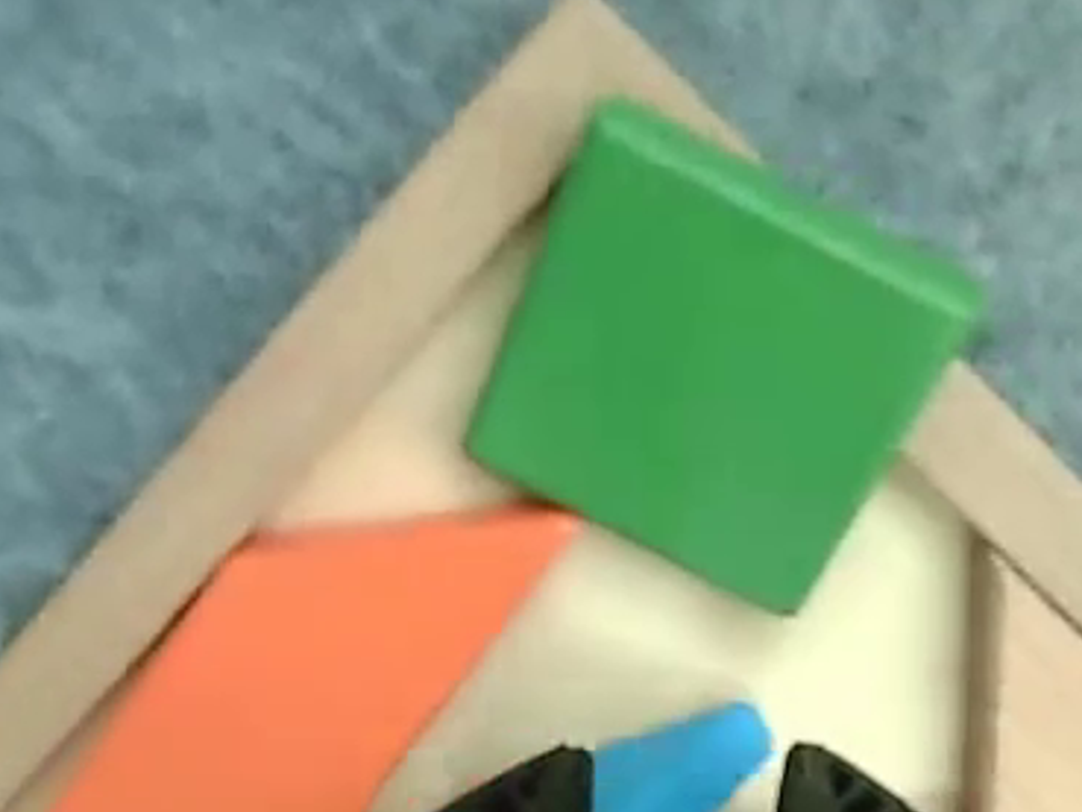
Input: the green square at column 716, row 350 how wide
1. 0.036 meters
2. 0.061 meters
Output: 1.
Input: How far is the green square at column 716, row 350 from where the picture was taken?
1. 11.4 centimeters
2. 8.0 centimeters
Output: 1.
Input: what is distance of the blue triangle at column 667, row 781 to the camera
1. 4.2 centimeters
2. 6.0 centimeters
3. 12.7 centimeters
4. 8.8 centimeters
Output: 3.
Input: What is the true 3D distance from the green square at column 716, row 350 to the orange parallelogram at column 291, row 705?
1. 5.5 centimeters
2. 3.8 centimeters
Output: 1.
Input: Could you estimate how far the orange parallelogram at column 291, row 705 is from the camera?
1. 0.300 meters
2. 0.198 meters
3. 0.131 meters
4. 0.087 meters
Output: 3.
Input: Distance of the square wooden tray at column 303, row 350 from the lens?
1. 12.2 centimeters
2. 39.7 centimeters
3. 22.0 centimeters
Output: 1.
